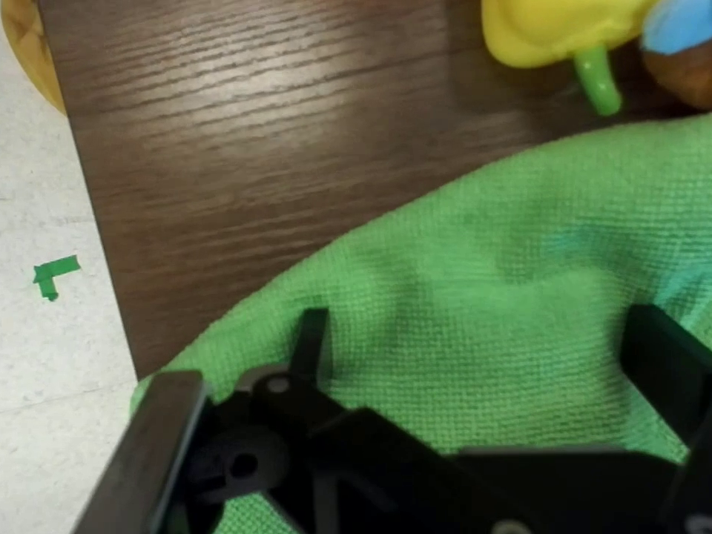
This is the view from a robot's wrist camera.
(1) Estimate the camera's range to the tabletop at [239, 141]. Roughly is fine.
Solution: 0.16 m.
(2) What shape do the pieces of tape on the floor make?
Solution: A rough L shape
(3) Which of point [173, 314] and point [601, 257] is at the front, depth-wise?
Solution: Point [601, 257].
(4) How far off is point [538, 129] from whoever took this picture? Roughly is fine.
Solution: 0.16 m.
(5) Point [265, 283] vs point [552, 420], which is nearer the lens?
Solution: Point [552, 420].
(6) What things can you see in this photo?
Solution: A green cloth, a yellow toy pepper with a green stem, parts of a blue and a brown object, and a yellowish round item at the corner are in view, along with a dark wooden table, green tape on the floor and the black gripper.
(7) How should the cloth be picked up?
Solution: Pinch a raised fold of the fabric between the fingers and lift it gently.
